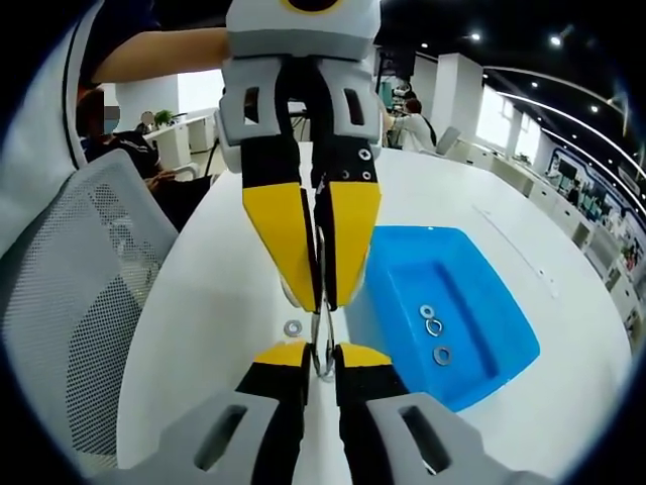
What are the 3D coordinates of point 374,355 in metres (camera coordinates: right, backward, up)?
(0.023, -0.090, -0.051)

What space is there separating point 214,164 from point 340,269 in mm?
3278

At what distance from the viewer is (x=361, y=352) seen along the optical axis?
92 millimetres

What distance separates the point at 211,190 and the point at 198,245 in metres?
0.174

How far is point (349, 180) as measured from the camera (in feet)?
0.260

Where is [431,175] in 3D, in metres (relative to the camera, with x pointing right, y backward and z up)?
(0.309, -0.544, 0.211)

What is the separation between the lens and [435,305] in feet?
0.628

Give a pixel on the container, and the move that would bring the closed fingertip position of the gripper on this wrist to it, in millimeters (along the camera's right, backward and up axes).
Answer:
[474, 334], offset (145, -36, -25)

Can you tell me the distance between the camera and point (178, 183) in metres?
0.765

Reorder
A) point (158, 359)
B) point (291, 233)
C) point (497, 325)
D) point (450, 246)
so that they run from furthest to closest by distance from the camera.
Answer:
1. point (450, 246)
2. point (497, 325)
3. point (158, 359)
4. point (291, 233)

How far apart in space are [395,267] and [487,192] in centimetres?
57.0

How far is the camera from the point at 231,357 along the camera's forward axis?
0.141 m

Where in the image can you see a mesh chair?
(82,323)

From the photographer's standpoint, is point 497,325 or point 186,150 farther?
point 186,150

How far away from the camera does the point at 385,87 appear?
1.449 metres

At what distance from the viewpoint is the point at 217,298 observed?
7.17 inches

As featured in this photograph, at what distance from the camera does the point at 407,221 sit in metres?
0.318

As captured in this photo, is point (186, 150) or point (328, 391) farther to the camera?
point (186, 150)

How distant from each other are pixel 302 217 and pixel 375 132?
0.175 ft
